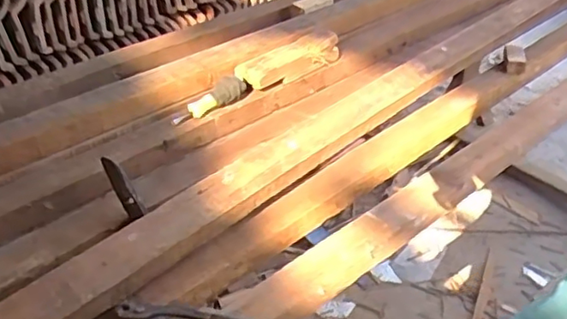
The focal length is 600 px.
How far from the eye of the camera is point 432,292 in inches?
70.02

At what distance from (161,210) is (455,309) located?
1227 millimetres

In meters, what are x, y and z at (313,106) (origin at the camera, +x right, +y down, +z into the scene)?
(0.054, -0.094, 1.082)

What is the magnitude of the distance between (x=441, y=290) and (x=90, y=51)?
1.24m

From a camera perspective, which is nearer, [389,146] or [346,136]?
[346,136]

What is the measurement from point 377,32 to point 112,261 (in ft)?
2.53

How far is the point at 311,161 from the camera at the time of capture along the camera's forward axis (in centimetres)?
86.3

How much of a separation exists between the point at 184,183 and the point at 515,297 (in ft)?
4.21

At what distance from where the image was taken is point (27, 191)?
30.21 inches

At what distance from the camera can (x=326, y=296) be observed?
0.74 m

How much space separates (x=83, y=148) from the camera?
0.86 metres

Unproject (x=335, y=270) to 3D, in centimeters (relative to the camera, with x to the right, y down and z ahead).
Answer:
(6.4, 13.7, 74.8)

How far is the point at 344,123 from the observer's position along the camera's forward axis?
36.52 inches

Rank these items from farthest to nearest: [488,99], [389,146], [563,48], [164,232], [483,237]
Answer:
1. [483,237]
2. [563,48]
3. [488,99]
4. [389,146]
5. [164,232]

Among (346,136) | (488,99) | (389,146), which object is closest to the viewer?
(346,136)

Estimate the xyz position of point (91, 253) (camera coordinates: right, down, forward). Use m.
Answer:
(-0.216, 0.105, 0.678)

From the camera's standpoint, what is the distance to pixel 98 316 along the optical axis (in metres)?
0.67

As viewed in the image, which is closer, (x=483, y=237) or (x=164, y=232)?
(x=164, y=232)

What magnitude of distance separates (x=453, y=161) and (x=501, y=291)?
99.2 cm

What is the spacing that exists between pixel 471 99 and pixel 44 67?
1.15m

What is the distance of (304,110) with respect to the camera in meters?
1.07

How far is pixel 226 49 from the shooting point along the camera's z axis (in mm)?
1053
